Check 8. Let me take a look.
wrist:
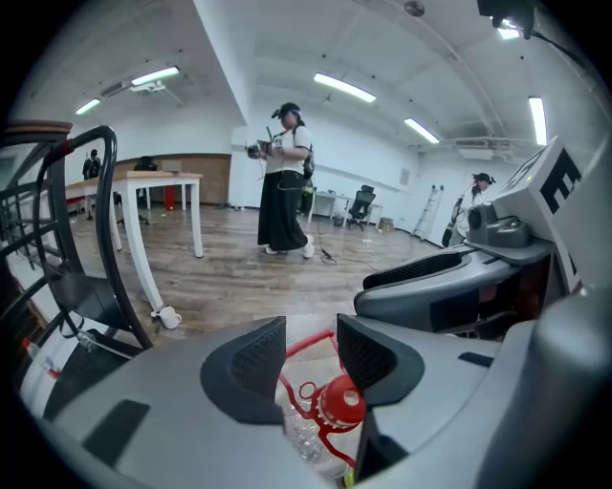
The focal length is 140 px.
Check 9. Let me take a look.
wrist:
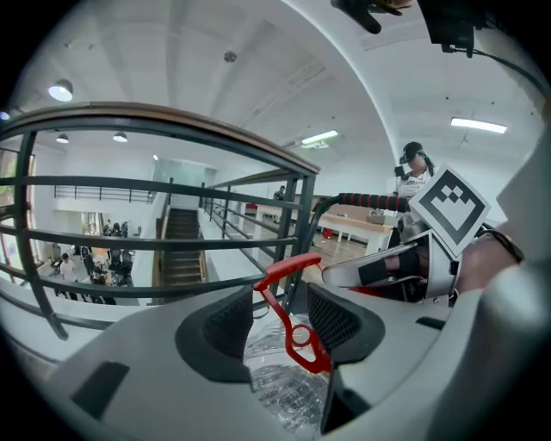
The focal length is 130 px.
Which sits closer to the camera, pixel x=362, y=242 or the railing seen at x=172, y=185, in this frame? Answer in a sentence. The railing seen at x=172, y=185 sits closer.
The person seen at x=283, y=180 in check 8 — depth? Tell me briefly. 1.2 m.
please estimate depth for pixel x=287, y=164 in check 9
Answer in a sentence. The depth is 0.5 m.
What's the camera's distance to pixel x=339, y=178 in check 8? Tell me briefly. Estimated at 4.0 m.
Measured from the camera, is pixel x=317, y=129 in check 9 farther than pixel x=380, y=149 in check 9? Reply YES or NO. YES
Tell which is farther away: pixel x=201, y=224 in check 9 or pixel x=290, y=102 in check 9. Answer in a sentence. That's pixel x=201, y=224 in check 9.
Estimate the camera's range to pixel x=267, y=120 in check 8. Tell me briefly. 2.9 m or so.
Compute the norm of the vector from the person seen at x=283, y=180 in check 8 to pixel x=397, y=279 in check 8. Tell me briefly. roughly 1.2 m
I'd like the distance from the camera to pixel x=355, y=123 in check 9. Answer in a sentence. The camera is 2.8 m from pixel x=355, y=123 in check 9.
